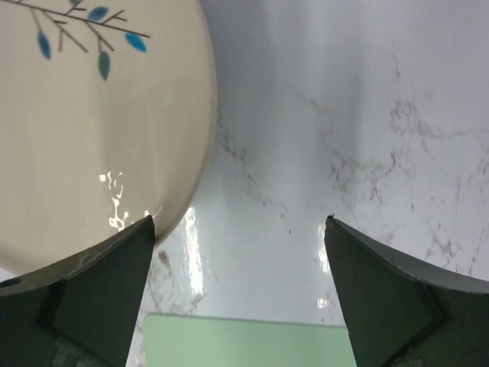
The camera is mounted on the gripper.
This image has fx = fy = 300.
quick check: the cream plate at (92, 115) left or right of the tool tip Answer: Left.
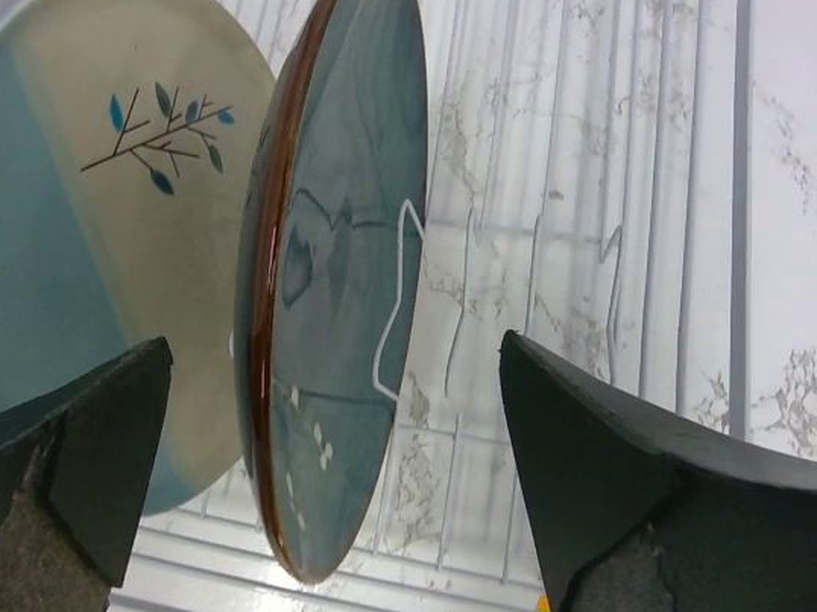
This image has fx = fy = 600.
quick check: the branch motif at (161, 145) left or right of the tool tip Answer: Left.
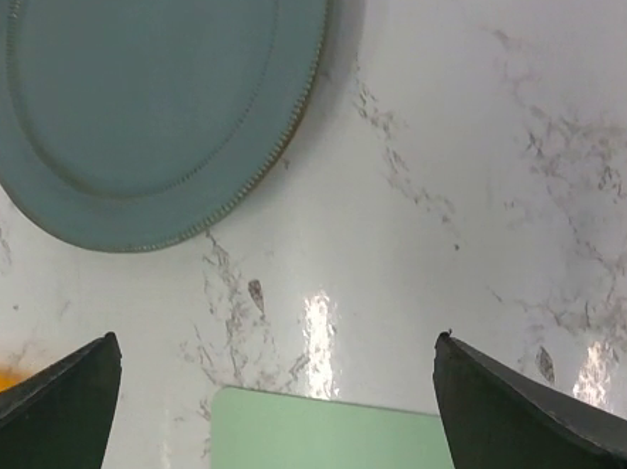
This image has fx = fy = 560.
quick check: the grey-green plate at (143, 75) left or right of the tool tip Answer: Left.
